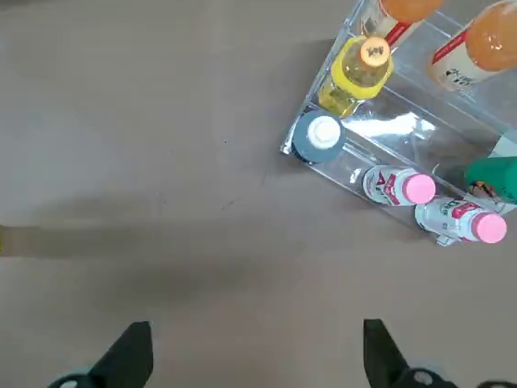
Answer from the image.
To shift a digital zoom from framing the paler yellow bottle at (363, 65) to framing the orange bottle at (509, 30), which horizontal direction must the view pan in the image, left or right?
right
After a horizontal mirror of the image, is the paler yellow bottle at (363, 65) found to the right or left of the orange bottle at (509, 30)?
right
